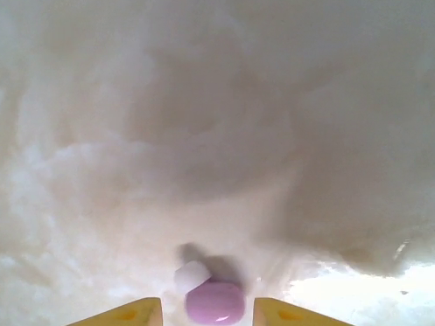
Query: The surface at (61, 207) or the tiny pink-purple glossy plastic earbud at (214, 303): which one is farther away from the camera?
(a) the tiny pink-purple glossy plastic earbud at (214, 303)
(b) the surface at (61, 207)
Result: b
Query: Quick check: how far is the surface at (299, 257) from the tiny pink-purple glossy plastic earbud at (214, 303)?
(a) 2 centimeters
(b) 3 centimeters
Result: b
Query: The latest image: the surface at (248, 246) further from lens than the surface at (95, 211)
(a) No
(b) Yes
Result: a
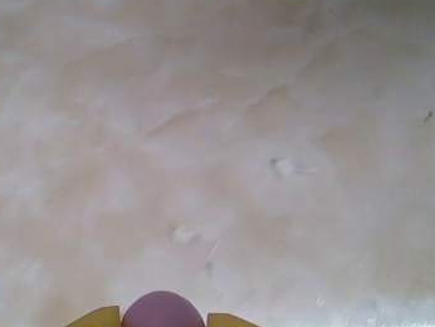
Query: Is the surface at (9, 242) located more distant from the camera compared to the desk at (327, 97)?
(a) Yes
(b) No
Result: a
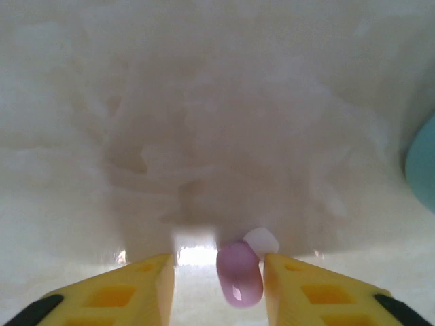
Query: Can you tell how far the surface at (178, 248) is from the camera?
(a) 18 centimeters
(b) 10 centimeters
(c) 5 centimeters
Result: b
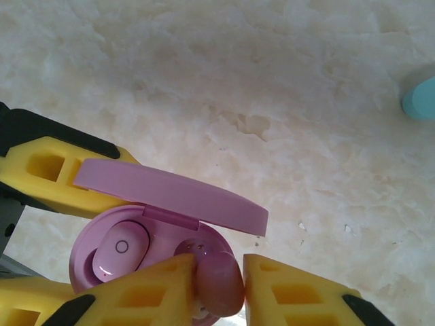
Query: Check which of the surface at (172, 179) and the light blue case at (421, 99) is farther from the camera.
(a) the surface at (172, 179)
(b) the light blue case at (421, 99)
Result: b
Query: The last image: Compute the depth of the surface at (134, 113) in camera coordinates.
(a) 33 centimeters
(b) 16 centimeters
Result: a
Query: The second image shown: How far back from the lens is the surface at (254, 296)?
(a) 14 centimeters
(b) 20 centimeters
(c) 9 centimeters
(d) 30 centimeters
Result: b
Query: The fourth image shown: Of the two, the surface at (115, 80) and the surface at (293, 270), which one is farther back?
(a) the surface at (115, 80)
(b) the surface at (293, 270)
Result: a
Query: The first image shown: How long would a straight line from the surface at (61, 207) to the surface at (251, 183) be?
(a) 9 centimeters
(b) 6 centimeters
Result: a
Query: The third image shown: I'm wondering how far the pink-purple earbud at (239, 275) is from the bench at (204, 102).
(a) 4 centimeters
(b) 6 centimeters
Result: b
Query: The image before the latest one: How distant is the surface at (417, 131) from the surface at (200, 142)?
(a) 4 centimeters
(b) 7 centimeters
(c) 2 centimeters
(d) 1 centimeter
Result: b
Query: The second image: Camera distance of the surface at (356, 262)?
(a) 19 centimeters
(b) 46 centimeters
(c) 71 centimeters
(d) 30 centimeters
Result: a
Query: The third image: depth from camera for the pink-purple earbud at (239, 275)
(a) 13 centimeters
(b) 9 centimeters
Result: b
